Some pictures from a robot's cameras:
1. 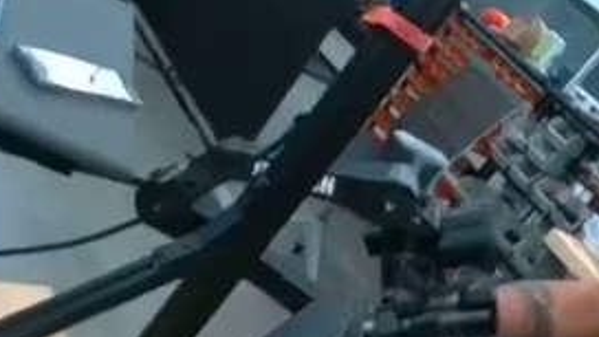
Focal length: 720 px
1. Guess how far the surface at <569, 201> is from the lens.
about 3.3 m
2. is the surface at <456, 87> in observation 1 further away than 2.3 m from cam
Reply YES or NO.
YES
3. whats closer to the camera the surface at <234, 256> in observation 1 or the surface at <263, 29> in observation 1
the surface at <234, 256> in observation 1
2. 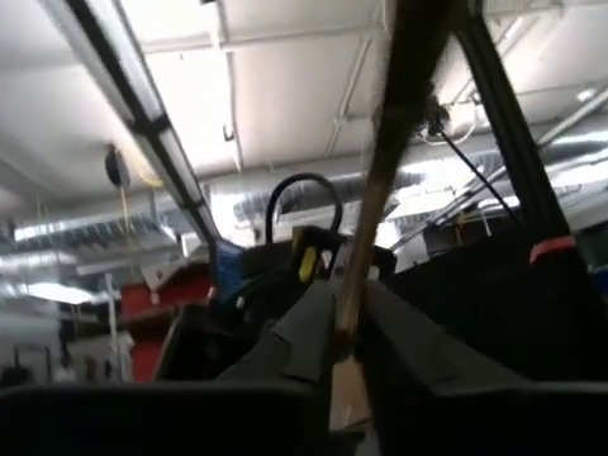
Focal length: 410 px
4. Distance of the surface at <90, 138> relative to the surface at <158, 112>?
about 1.0 m
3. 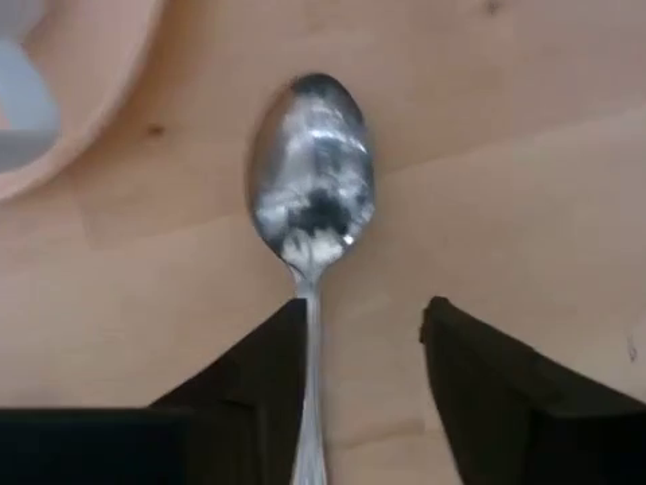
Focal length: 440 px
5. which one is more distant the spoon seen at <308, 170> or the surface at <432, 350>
the spoon seen at <308, 170>
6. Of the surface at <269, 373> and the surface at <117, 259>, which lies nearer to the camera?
the surface at <269, 373>
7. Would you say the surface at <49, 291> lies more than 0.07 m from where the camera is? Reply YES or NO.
YES
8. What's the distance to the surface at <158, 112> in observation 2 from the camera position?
about 1.8 m
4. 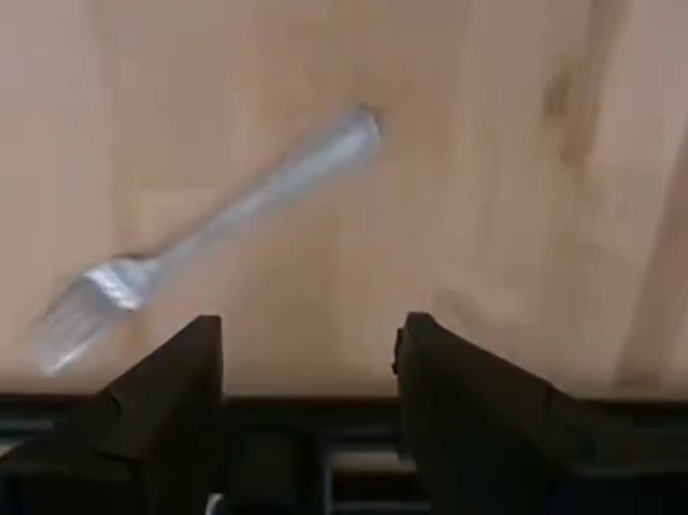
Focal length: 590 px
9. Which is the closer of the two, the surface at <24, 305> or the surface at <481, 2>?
the surface at <481, 2>
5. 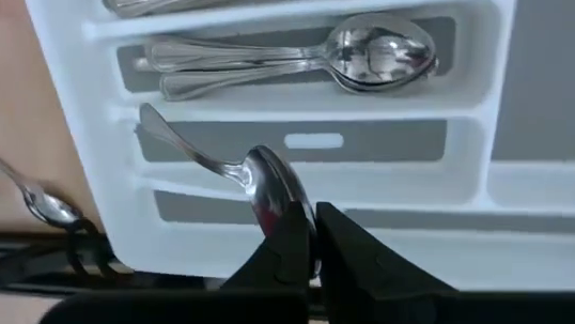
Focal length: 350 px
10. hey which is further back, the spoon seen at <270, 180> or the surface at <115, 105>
the surface at <115, 105>
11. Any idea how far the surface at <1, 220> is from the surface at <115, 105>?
about 0.2 m
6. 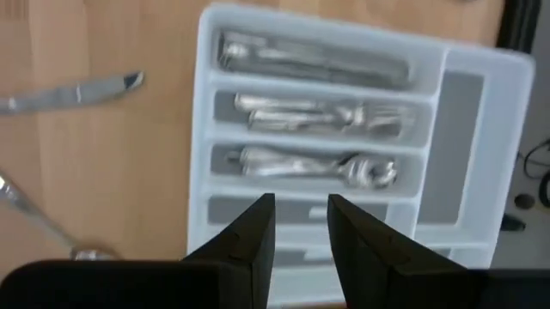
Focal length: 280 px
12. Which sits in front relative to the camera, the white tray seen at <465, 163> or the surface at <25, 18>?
the surface at <25, 18>
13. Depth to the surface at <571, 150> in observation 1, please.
about 3.3 m
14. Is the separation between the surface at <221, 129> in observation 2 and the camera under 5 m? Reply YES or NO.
YES
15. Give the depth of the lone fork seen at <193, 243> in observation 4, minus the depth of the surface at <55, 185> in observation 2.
-2.6 m
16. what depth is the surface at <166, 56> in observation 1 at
about 3.8 m
